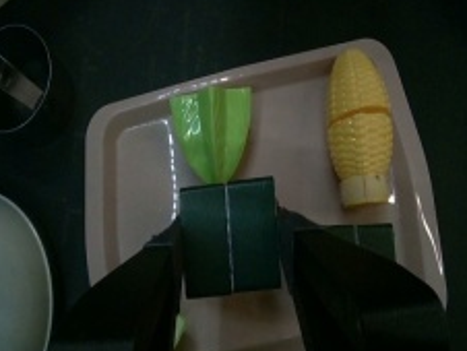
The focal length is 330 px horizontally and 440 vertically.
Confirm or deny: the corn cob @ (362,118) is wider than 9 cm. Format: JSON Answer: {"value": false}
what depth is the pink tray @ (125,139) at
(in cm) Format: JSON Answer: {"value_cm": 24.6}
